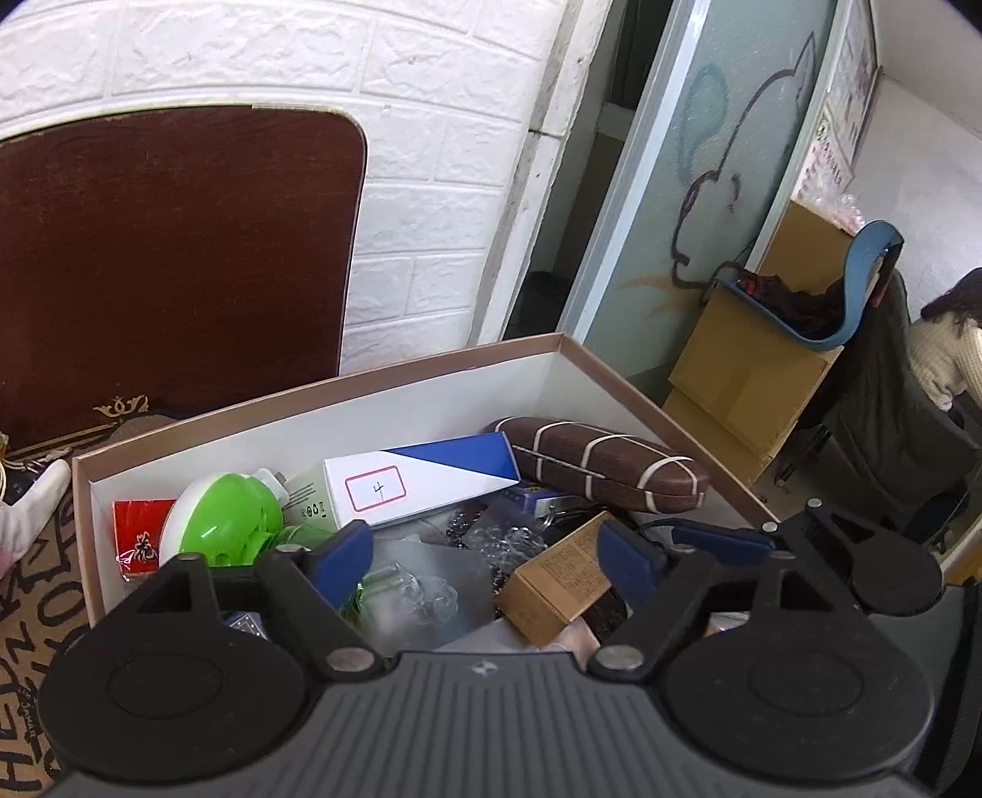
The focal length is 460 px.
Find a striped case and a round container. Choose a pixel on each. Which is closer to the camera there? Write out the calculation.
Striped case: at (605, 464), depth: about 23.2 cm
Round container: at (224, 522), depth: about 14.1 cm
Compare the depths: 14.1 < 23.2
Closer: round container
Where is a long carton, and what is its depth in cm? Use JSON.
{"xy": [424, 476], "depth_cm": 21.1}
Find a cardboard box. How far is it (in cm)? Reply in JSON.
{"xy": [467, 393], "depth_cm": 28.2}
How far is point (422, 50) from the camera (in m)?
0.289
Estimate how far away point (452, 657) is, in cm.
6.0
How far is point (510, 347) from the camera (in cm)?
28.3
